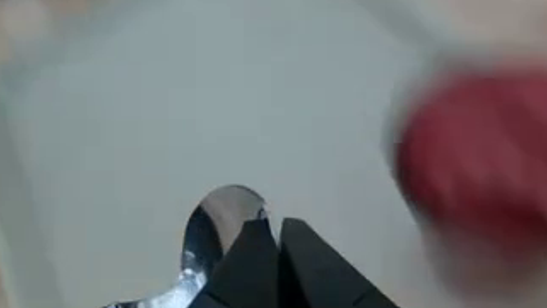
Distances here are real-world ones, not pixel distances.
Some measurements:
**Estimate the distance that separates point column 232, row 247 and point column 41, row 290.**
34.1 centimeters.

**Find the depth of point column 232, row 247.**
9.0 centimeters.

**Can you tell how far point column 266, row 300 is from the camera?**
7.4 centimeters.

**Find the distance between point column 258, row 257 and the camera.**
8.7 centimeters.

